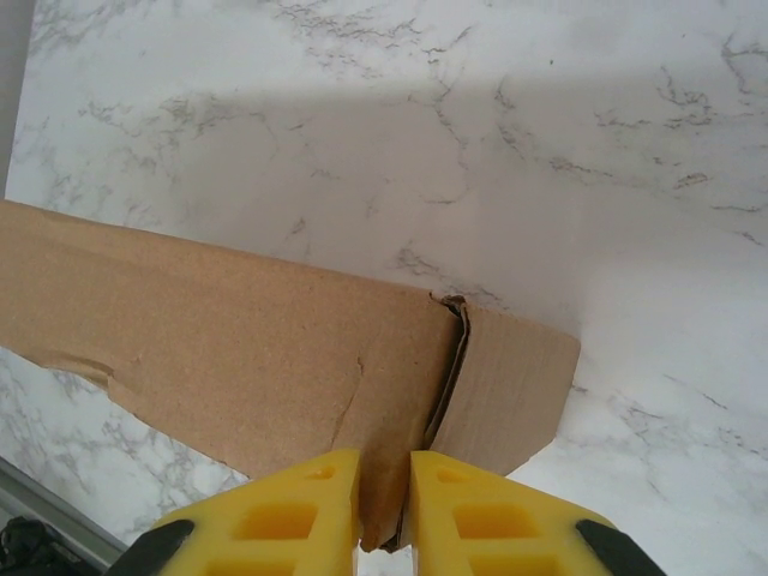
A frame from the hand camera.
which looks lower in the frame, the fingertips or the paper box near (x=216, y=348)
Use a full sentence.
The fingertips are lower in the frame.
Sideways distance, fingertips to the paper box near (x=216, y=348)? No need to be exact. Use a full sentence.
The lateral offset of the paper box near (x=216, y=348) from the gripper fingertips is 4 centimeters left.
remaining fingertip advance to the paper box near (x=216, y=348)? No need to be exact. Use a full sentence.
The forward offset of the paper box near (x=216, y=348) from the gripper's fingertips along the gripper's axis is 3 centimeters.
